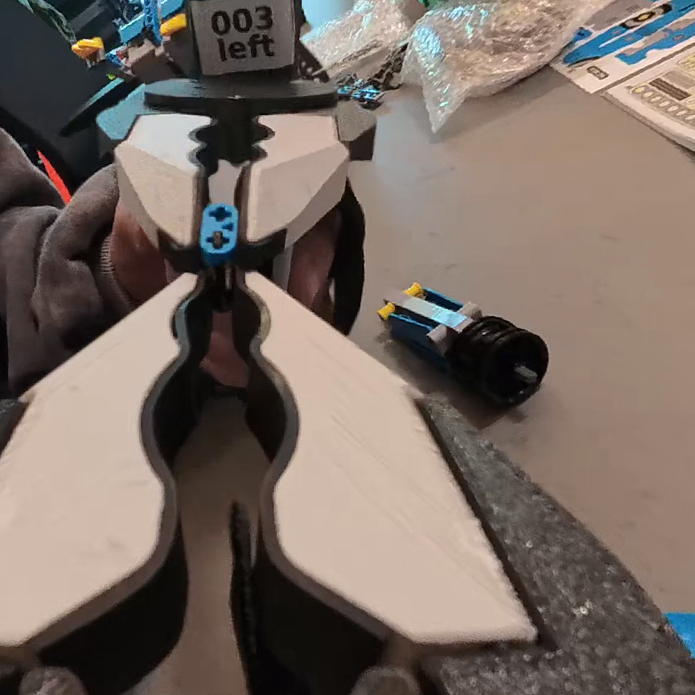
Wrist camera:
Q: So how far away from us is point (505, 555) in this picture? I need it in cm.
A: 7.7 cm
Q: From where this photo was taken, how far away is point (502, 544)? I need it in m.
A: 0.078 m
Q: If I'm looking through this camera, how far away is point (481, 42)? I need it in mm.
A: 443 mm
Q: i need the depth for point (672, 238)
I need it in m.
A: 0.306 m
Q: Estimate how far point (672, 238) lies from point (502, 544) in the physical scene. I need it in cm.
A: 26.4 cm
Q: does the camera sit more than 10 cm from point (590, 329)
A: yes
